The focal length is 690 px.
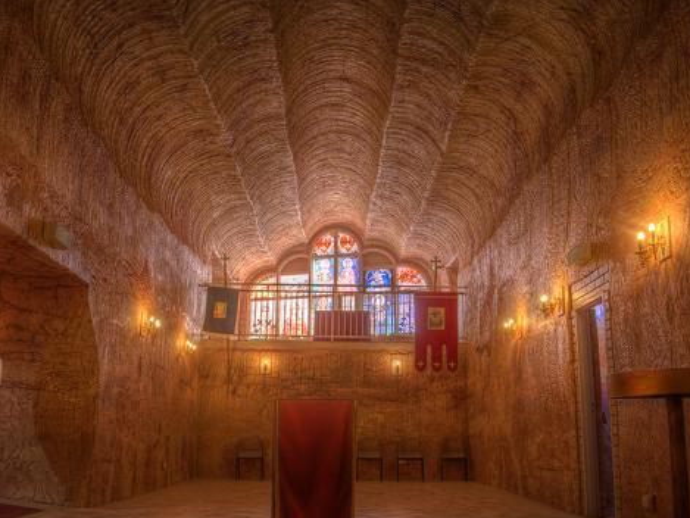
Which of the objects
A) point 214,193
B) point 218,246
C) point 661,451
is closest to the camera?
point 661,451

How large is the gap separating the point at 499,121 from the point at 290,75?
3.46 meters

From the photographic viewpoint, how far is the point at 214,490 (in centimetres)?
1116

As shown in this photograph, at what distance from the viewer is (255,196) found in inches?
593

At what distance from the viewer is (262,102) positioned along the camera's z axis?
11.6 metres

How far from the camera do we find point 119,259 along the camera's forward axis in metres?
9.55

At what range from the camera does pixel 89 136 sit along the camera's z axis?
27.7ft

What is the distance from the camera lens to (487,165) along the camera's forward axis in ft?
39.7

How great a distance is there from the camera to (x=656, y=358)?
20.8 ft

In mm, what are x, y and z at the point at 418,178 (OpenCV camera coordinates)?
(1535, -1673, 14550)

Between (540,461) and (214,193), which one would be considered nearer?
(540,461)

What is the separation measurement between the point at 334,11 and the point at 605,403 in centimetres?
666

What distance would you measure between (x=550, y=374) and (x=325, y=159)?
305 inches

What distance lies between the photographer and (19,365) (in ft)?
28.3

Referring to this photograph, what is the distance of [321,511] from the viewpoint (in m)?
5.58

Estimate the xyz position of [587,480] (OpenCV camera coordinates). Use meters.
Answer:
(2.88, 2.63, 8.21)

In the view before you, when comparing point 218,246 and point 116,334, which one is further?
point 218,246

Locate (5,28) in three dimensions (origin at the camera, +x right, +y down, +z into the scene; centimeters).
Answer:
(-308, -209, 627)

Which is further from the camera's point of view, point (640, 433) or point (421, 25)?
point (421, 25)

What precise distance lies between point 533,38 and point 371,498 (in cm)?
686

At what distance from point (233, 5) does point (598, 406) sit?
6.74 metres

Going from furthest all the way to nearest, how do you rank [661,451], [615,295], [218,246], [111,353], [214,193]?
1. [218,246]
2. [214,193]
3. [111,353]
4. [615,295]
5. [661,451]

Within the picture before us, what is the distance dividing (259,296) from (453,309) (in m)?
8.02
